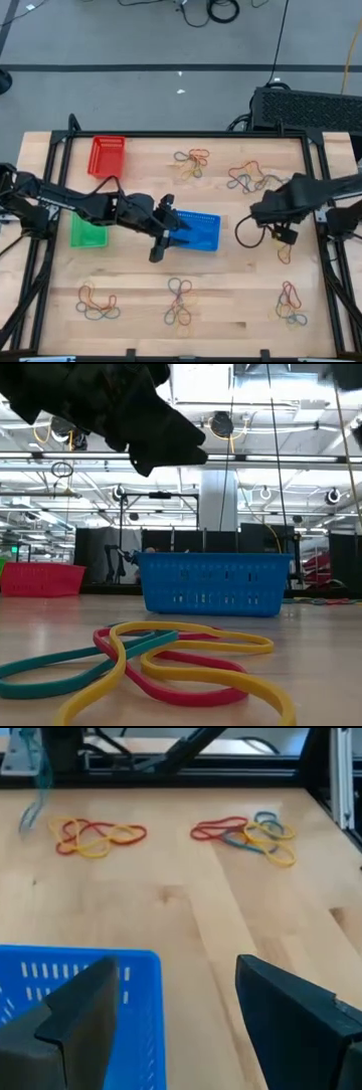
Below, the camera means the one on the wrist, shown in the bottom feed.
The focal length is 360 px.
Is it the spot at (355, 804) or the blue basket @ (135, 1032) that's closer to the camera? the blue basket @ (135, 1032)
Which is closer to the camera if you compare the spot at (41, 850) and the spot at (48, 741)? the spot at (41, 850)
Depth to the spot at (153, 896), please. 14.0 in
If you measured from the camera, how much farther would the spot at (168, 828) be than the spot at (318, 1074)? 14.6 in
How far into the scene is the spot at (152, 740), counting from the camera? 22.9 in
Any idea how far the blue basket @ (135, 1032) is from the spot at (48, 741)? 14.9 in
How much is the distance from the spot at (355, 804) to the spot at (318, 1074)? 24.7 in
